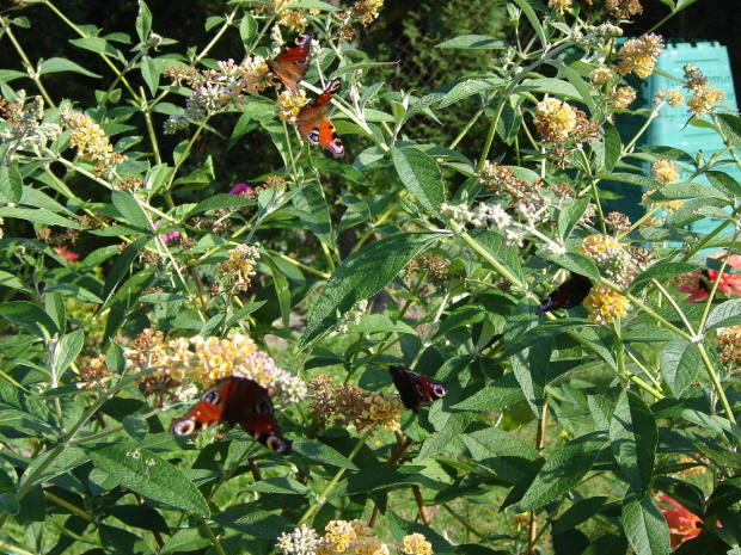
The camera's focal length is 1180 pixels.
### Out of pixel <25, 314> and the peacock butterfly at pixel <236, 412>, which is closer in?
the peacock butterfly at pixel <236, 412>

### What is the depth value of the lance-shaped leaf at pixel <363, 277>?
roughly 641 mm

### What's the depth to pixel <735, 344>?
roughly 732 mm

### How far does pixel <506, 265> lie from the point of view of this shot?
roughly 693 mm

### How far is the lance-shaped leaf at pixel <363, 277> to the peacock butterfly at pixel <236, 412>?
roughly 113 mm

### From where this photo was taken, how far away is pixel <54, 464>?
roughly 637 mm

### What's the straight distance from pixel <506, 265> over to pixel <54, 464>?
roughly 279 mm

